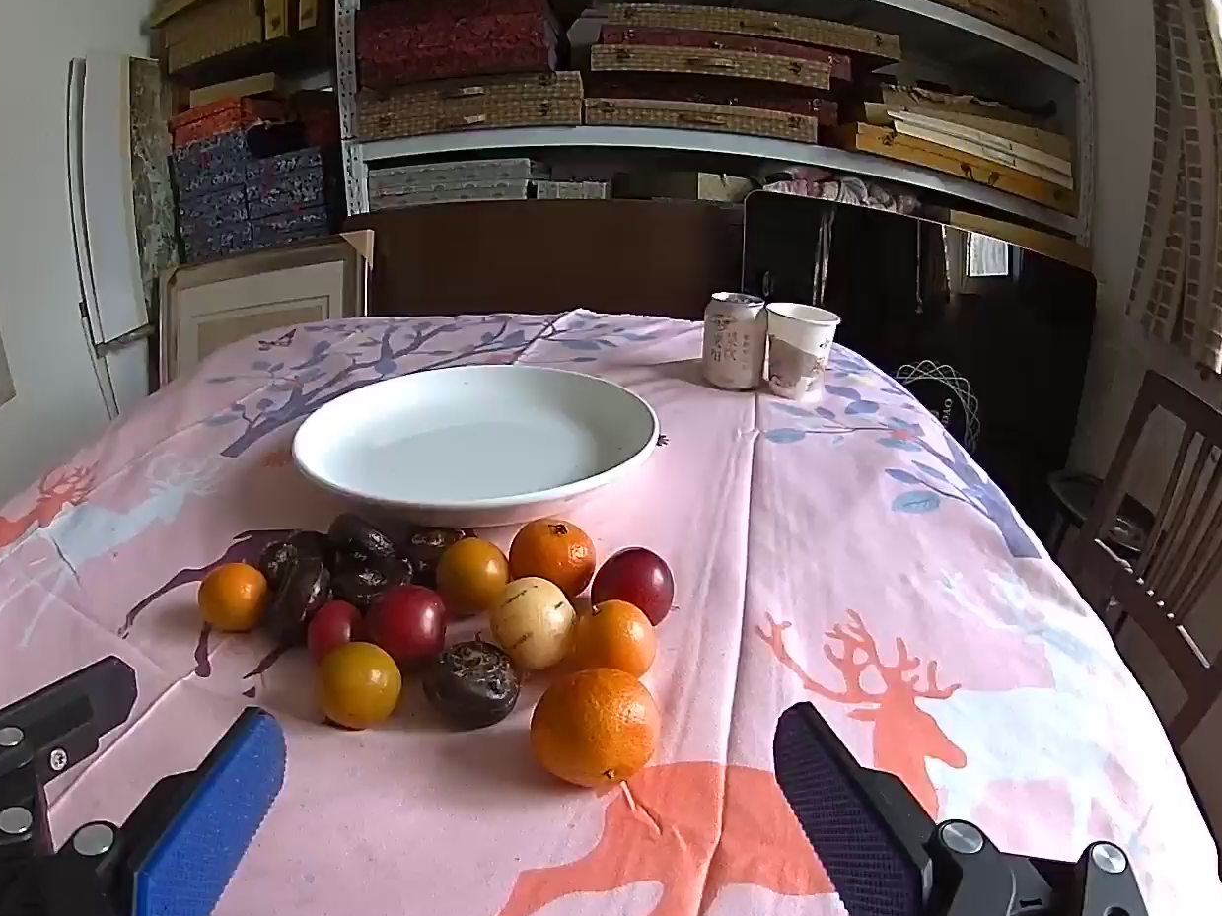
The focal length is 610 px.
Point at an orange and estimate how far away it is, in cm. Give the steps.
Pixel: (597, 720)
Edges: (534, 713), (656, 740)
Apparent size = sqrt((656 - 534)^2 + (740 - 713)^2) = 125 px
Actual size ≈ 4.4 cm
Distance = focal length * actual size / apparent size = 610 * 4.4 / 125 = 21.5 cm
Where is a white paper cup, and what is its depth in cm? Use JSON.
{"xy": [800, 328], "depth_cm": 49.3}
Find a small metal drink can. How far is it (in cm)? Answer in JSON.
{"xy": [734, 319], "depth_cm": 52.7}
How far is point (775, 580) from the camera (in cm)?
31.5
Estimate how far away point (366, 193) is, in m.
1.271
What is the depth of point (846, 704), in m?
0.240
